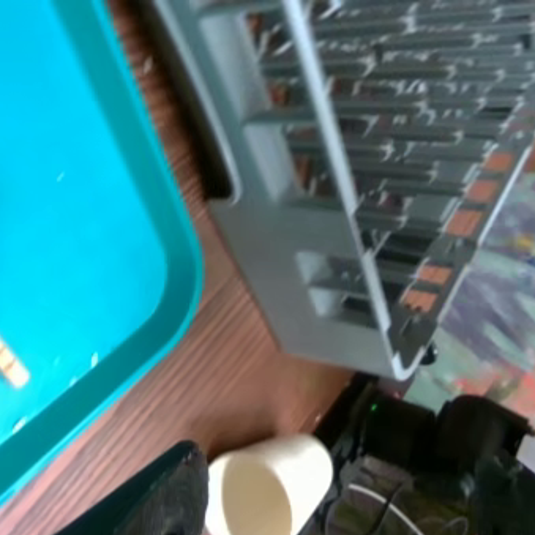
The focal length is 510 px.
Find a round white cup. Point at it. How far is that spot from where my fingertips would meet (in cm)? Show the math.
Where the fingertips would meet: at (337, 467), depth ~ 9.5 cm
Round white cup: at (269, 483), depth ~ 35.1 cm
Forward = object depth - fingertip depth = 35.1 - 9.5 = 25.6 cm
Right of the fingertips ~ -4.9 cm
Down from the fingertips ~ 10.2 cm
Distance = sqrt(forward**2 + right**2 + down**2) = sqrt(25.6**2 + (-4.9)**2 + 10.2**2) = 28.0 cm
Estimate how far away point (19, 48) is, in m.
0.207
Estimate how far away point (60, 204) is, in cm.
23.4
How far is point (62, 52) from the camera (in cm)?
22.1
